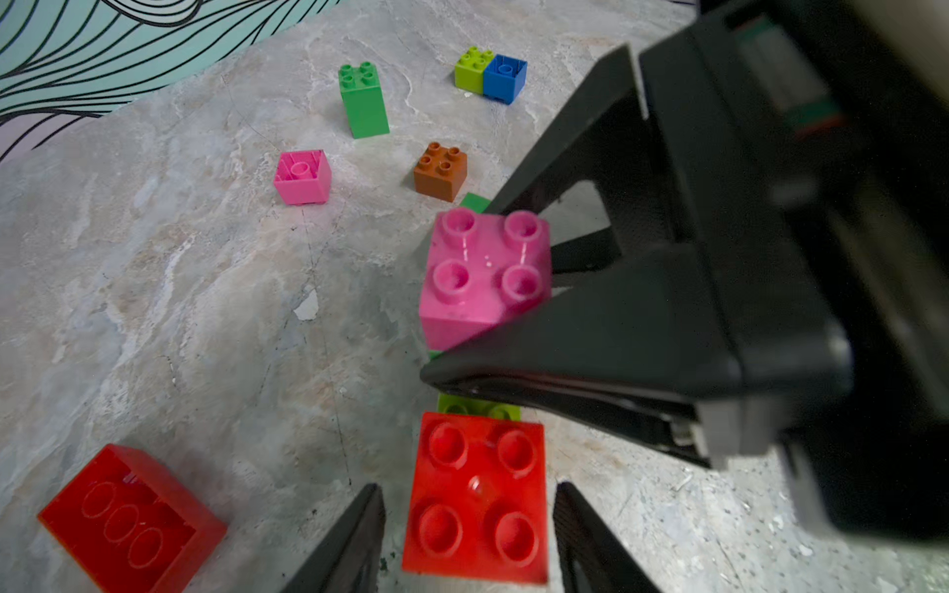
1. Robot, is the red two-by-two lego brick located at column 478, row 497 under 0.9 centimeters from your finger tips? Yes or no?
no
